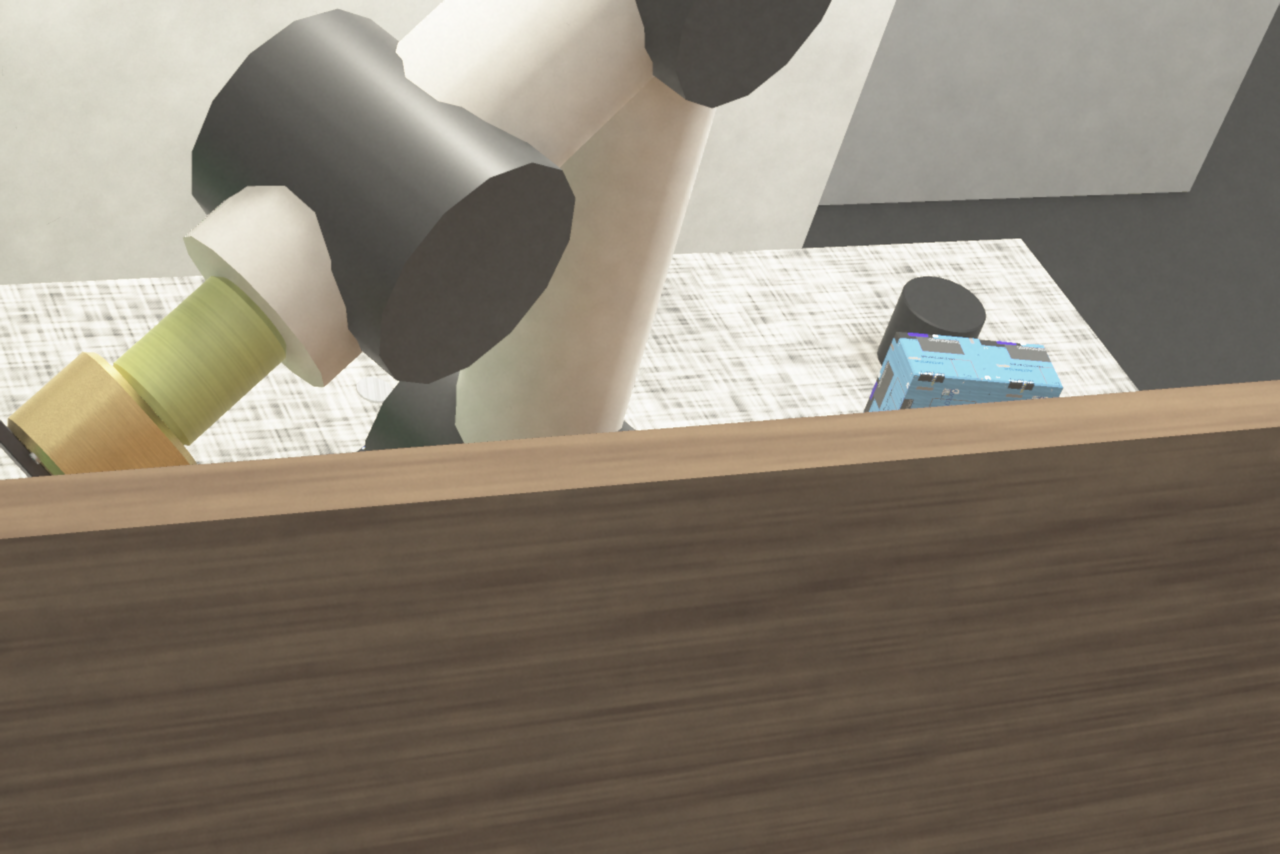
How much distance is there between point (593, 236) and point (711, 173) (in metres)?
0.965

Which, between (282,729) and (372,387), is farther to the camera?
(372,387)

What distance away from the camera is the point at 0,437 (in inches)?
42.14

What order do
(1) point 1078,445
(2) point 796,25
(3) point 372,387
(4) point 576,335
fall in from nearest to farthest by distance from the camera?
(1) point 1078,445
(2) point 796,25
(4) point 576,335
(3) point 372,387

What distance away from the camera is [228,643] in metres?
0.718

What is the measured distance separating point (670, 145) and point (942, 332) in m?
0.622

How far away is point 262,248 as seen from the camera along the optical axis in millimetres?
1078

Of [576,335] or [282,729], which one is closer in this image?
[282,729]

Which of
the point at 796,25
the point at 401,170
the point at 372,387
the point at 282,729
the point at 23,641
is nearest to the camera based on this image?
the point at 23,641

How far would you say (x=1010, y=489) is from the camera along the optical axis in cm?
80.8

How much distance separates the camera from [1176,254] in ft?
12.031

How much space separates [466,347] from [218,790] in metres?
0.401

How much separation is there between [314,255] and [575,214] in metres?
0.170

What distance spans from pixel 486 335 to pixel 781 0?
0.182 metres

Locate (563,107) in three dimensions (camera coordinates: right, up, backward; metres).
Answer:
(-0.030, 0.126, -1.116)

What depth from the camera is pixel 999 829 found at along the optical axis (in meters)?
0.933

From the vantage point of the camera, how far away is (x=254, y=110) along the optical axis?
1098 millimetres

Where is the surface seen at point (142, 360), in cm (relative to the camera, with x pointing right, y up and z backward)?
(-19.0, 2.5, -108.4)

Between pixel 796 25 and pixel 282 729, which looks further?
pixel 796 25

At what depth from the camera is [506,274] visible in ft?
3.677

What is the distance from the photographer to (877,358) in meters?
1.837

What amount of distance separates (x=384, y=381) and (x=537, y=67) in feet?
1.946

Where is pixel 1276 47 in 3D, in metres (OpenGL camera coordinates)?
(0.940, 0.561, -4.192)
